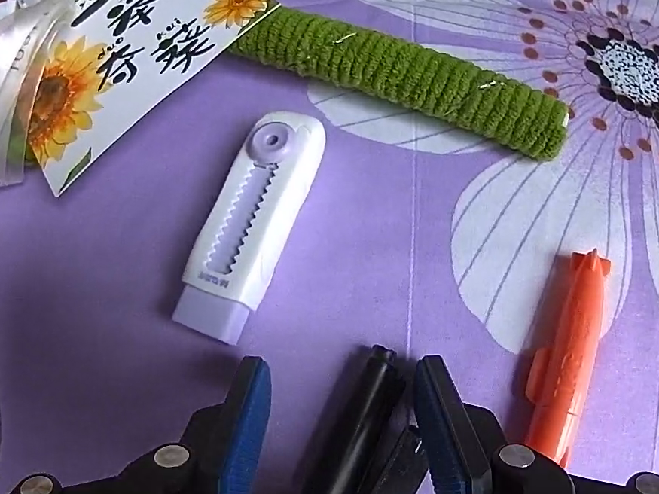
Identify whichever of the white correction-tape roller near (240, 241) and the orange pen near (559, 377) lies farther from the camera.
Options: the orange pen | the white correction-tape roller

the white correction-tape roller

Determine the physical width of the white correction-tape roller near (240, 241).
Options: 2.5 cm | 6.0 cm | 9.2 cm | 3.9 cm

2.5 cm

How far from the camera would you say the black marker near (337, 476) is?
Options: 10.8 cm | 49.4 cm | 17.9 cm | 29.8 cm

10.8 cm

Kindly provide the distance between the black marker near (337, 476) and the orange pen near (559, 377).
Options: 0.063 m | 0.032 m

0.063 m

